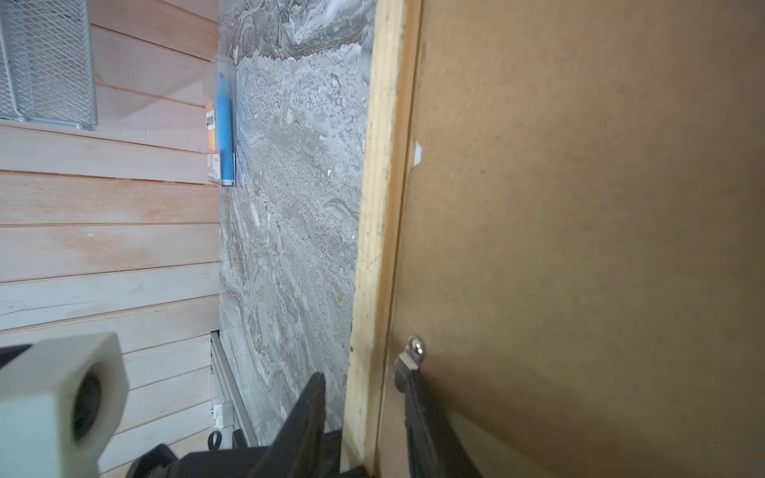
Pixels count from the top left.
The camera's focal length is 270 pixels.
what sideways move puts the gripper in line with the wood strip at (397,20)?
Right 0.5 inches.
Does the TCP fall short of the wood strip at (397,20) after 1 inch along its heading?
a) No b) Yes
b
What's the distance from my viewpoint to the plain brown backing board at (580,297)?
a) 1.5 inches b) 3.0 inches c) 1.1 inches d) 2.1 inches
d
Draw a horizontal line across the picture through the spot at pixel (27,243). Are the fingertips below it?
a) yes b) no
a
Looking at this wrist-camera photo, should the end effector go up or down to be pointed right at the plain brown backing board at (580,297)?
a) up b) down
a
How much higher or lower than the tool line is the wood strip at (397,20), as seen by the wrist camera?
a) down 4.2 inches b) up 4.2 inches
b
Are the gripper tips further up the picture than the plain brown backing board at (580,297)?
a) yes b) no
b
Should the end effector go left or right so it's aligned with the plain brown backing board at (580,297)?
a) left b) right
b
